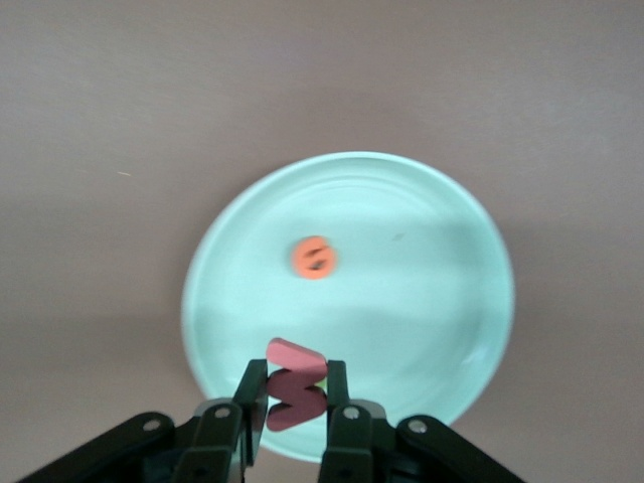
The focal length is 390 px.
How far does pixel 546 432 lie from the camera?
0.29m

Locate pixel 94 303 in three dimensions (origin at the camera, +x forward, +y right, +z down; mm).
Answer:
(240, -143, 38)

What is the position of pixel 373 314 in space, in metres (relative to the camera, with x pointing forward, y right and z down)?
(0.257, 0.033, 0.047)

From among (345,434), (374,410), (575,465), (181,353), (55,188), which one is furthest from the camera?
(575,465)

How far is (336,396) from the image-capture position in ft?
0.42

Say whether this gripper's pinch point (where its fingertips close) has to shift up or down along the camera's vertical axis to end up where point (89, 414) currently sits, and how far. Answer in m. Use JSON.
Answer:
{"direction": "down", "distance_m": 0.053}

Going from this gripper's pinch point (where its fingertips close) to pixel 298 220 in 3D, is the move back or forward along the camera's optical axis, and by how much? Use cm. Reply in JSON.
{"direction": "forward", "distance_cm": 7.3}

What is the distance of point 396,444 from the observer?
0.359 feet

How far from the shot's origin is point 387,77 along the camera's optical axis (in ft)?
0.77

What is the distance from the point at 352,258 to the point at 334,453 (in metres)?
0.16

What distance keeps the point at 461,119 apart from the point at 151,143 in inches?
7.42

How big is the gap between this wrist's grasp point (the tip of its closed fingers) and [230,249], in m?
0.10

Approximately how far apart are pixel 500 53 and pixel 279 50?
13.6 centimetres

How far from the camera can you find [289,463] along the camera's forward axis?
27.7cm

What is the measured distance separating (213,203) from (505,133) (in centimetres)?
18.9

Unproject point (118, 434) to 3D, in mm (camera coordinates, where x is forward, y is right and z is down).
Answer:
(107, -57, 53)

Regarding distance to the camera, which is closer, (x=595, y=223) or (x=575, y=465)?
(x=595, y=223)

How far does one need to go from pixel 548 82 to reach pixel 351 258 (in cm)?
16.8

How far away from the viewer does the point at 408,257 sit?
252 millimetres

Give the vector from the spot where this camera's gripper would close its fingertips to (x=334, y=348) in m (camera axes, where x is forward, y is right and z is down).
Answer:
(0.095, 0.017, 0.010)

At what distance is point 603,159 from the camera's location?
0.26 m

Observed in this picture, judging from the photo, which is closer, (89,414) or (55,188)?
(55,188)

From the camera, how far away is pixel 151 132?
225 millimetres

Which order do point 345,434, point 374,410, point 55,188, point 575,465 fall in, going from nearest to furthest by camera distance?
1. point 345,434
2. point 374,410
3. point 55,188
4. point 575,465

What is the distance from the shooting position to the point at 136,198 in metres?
0.23

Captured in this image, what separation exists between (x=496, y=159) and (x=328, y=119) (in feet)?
0.37

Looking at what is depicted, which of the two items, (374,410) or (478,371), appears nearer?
(374,410)
